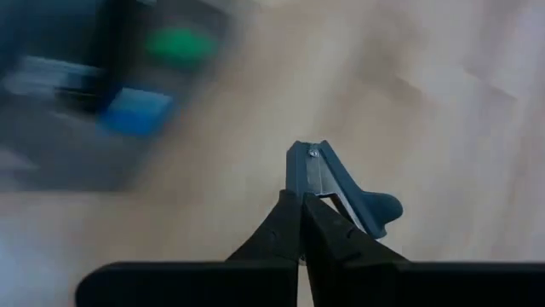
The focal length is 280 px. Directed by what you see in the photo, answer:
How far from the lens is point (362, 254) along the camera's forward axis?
6.1 cm

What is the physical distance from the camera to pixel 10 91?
20.6 cm

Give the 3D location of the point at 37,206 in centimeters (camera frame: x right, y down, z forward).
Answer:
(-16.5, 3.5, 18.9)

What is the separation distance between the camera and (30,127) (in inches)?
7.93

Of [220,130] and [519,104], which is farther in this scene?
[519,104]

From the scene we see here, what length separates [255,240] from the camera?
0.225ft

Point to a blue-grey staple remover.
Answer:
[336,187]

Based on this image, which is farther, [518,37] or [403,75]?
[518,37]

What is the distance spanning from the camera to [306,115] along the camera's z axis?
24.0cm

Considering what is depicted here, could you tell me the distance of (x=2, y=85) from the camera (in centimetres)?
20.6

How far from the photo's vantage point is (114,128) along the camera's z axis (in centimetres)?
20.9

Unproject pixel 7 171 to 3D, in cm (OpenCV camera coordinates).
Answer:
(-18.7, 1.0, 19.1)

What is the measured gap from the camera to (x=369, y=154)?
0.239 metres

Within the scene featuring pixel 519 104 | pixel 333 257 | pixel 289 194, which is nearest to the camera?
pixel 333 257

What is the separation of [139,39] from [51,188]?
0.137m

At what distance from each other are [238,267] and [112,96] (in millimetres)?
218

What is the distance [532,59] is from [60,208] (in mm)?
475

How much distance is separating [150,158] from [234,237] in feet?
0.289
